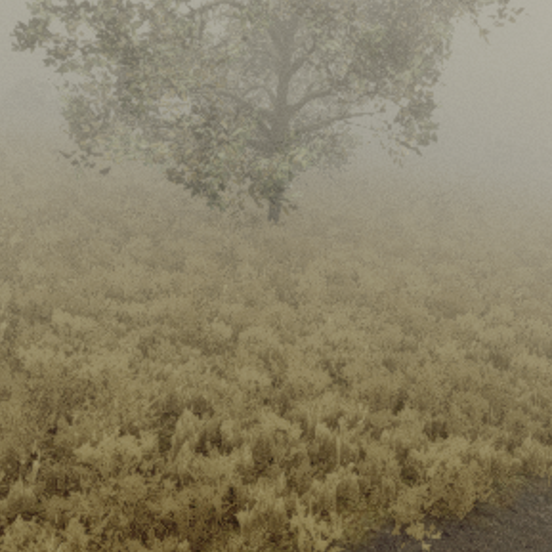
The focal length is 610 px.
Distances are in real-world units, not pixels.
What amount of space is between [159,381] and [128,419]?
1056 mm

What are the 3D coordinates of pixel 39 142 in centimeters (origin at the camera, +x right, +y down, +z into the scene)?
(-991, -589, 2851)

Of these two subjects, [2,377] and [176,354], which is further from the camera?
[176,354]

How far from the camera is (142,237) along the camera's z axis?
1397 cm

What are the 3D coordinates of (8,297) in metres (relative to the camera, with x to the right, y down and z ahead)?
(-3.73, 0.26, 9.79)

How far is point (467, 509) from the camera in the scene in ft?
20.2

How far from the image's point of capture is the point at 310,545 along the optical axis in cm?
528

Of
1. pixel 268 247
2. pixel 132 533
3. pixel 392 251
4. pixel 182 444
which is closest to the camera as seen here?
pixel 132 533

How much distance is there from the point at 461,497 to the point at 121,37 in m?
10.3

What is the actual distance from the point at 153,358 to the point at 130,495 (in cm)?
357

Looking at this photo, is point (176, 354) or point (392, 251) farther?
point (392, 251)

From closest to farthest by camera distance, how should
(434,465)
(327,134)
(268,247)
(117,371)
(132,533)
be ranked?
(132,533) → (434,465) → (117,371) → (268,247) → (327,134)

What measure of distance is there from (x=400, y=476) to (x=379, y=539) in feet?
3.47

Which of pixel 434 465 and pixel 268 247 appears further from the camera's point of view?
pixel 268 247

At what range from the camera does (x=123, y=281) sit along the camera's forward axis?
1117 cm

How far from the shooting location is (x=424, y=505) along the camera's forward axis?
6.03 m

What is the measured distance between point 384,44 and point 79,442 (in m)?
9.11

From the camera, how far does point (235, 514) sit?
5691 millimetres

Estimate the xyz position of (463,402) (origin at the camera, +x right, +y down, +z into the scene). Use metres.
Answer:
(2.55, 1.70, 8.07)

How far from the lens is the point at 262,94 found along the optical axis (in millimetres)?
27571

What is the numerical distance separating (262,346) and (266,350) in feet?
0.26

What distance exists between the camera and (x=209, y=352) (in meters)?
9.73

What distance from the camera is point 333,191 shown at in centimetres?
2552
